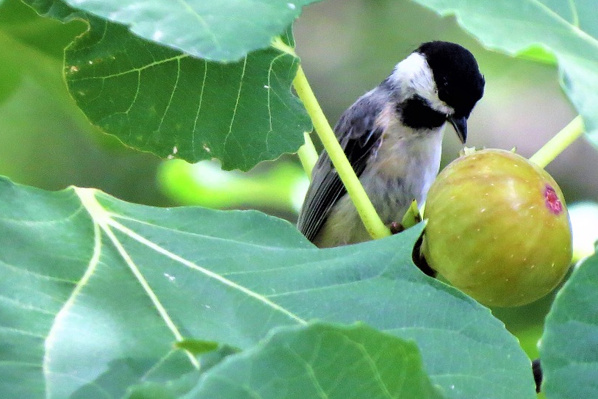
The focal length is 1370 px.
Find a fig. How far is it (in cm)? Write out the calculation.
Position in the image: (497, 228)
Opposite edges: (454, 160), (541, 295)
Apparent size = √((541 - 454)² + (295 - 160)²) = 161 px
True size ≈ 4.9 cm
Distance = focal length × true size / apparent size = 1370 × 4.9 / 161 = 41.7 cm
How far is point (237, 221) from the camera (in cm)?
38.1
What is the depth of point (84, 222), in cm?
37.3
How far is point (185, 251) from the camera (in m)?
0.37
